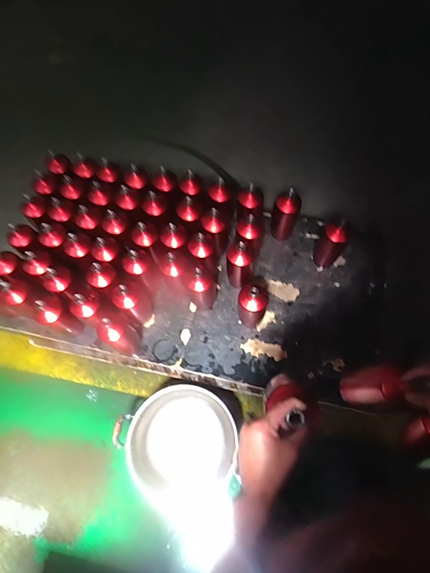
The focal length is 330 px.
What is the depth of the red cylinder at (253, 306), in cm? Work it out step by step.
Opposite edges: (252, 284), (252, 328)
Physical span ≈ 12.9 cm
Span in the image = 328 − 284 = 44 px
Depth = focal length × physical span / span in the image = 330 × 12.9 / 44 = 96.8 cm
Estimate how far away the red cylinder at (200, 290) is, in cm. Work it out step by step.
Opposite edges: (197, 266), (208, 309)
Physical span ≈ 13.5 cm
Span in the image = √((208 − 197)² + (309 − 266)²) = 44 px
Depth = focal length × physical span / span in the image = 330 × 13.5 / 44 = 101.2 cm
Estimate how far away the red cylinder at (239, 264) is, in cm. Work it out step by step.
Opposite edges: (239, 240), (241, 287)
Physical span ≈ 14.5 cm
Span in the image = √((241 − 239)² + (287 − 240)²) = 47 px
Depth = focal length × physical span / span in the image = 330 × 14.5 / 47 = 101.8 cm
